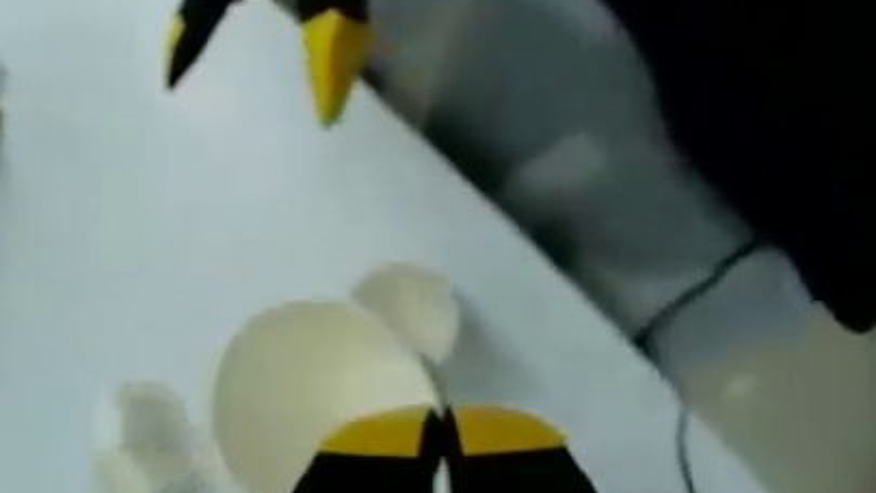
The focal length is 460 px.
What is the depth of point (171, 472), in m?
0.318
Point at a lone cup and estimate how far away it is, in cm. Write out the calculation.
Pixel: (409, 303)
Edge pixels: (377, 268), (456, 337)
Span in the image = √((456 - 377)² + (337 - 268)²) = 105 px
True span ≈ 6.7 cm
Depth = focal length × true span / span in the image = 460 × 6.7 / 105 = 29.4 cm
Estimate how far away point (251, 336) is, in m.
0.130
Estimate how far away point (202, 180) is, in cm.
41.2
